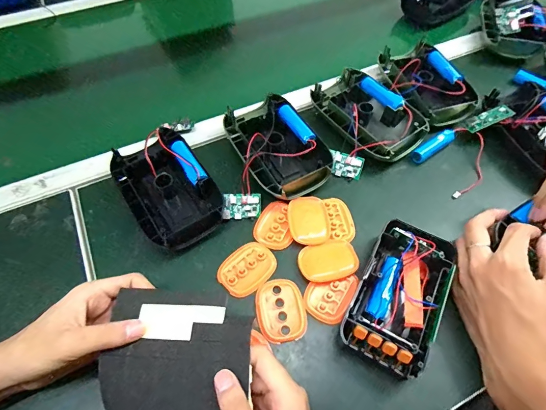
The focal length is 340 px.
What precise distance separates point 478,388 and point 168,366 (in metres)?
0.276

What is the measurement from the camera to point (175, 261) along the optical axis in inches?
14.81

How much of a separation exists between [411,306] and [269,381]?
0.501 feet

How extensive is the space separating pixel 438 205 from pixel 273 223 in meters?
0.205

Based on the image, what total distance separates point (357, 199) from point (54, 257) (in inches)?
14.50

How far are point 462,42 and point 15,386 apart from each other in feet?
2.504

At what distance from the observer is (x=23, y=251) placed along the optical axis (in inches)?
15.46

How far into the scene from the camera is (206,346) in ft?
0.903

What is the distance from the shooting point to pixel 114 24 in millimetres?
731

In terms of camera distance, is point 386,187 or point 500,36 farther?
point 500,36

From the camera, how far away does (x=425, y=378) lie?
1.041ft

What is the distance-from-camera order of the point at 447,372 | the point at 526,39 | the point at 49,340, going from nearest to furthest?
the point at 49,340
the point at 447,372
the point at 526,39

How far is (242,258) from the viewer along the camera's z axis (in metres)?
0.376

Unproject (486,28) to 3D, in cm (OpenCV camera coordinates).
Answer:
(36.5, -30.3, 58.9)

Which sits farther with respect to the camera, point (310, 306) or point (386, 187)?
point (386, 187)

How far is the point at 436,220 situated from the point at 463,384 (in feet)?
0.583

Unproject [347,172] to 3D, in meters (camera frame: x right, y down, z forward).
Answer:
(0.096, -0.041, 0.443)

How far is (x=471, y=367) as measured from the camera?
317 millimetres

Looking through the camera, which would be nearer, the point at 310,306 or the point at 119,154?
the point at 310,306

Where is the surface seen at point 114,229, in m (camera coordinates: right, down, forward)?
(-0.180, 0.029, 0.392)

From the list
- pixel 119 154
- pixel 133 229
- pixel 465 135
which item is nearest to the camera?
pixel 133 229

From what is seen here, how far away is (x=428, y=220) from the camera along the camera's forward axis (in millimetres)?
413

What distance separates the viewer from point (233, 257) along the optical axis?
37.7 cm
